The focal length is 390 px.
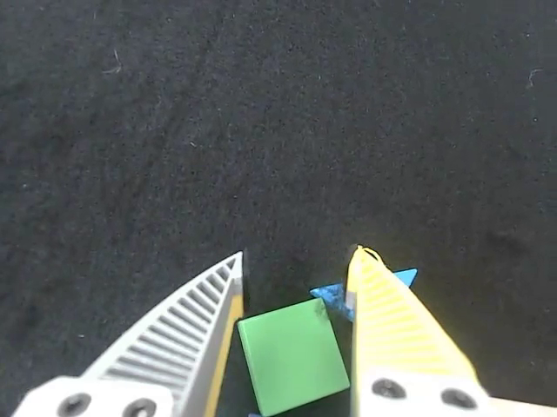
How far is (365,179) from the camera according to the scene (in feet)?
0.623

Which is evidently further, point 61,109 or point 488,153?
point 488,153

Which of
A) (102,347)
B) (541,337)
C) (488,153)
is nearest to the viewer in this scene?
(102,347)

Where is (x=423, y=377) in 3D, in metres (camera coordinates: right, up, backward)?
(0.030, -0.034, -0.077)

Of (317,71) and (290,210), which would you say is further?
(317,71)

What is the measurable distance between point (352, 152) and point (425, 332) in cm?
11.3

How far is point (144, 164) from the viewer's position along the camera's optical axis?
176mm

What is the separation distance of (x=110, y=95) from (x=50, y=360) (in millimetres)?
115

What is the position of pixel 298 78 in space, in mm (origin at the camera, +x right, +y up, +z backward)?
(15, 64, -203)

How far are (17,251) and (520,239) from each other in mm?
223

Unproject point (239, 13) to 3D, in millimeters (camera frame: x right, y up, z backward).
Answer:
(-16, 101, -211)

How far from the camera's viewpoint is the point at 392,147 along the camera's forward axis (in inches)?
7.79

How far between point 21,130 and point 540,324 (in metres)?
0.246

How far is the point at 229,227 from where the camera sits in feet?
0.567

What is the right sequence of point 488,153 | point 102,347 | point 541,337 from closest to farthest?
point 102,347 < point 541,337 < point 488,153

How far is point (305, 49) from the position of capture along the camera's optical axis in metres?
0.210

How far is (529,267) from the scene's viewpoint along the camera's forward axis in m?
0.188

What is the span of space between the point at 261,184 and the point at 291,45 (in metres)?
0.081

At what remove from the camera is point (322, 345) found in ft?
0.498

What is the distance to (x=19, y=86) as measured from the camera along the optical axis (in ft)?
0.587

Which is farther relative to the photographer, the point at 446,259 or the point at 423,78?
the point at 423,78

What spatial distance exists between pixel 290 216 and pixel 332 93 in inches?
2.80

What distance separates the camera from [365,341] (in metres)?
0.098
